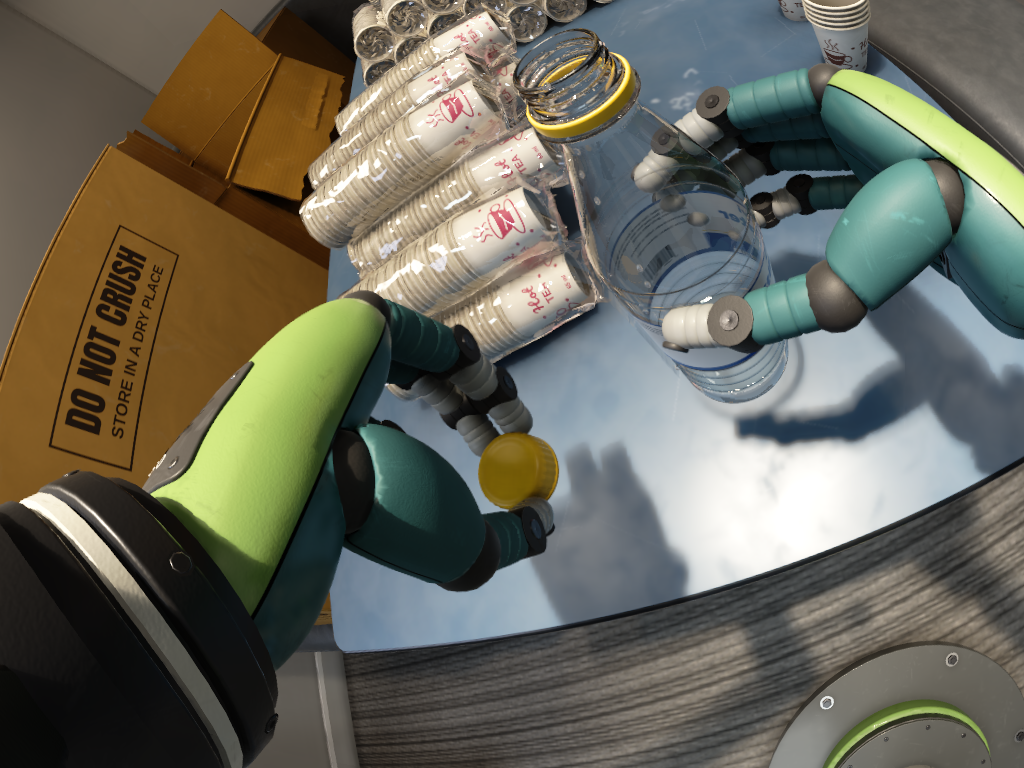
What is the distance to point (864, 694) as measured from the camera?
60.5 cm

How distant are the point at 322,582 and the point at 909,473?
262 millimetres

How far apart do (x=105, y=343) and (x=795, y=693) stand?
1.193 meters

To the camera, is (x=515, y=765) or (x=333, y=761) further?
(x=333, y=761)

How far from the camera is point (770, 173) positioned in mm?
190

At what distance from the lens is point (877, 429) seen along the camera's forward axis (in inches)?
8.32

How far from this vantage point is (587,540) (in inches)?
11.30

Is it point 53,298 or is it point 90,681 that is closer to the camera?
point 90,681

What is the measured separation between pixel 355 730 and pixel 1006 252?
171.8 cm

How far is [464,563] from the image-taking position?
0.117 m

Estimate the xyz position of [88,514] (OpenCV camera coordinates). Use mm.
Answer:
(-59, 18, 51)

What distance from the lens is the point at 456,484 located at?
4.39 inches

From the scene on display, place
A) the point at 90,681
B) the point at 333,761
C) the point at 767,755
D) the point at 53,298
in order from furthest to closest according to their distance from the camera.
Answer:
the point at 333,761 > the point at 767,755 > the point at 53,298 > the point at 90,681

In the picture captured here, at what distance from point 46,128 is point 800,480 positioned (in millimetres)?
2080

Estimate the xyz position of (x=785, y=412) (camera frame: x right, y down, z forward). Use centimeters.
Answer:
(14.9, 1.5, 24.4)

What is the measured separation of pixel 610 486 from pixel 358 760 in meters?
1.528

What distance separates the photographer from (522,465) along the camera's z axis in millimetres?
188

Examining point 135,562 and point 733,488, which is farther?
point 733,488

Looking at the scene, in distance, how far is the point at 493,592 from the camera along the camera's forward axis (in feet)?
1.018

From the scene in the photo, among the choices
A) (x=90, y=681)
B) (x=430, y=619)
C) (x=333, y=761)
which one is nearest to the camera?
(x=90, y=681)

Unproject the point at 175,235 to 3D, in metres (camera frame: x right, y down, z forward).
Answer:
(-0.445, -0.196, 0.538)

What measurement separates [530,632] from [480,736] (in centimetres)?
103.9

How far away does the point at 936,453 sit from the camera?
7.42 inches
